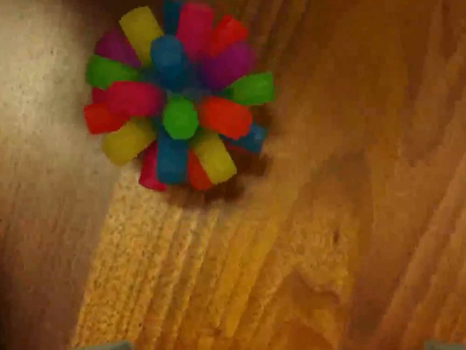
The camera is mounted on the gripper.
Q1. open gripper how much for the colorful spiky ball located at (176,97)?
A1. 7.0 cm

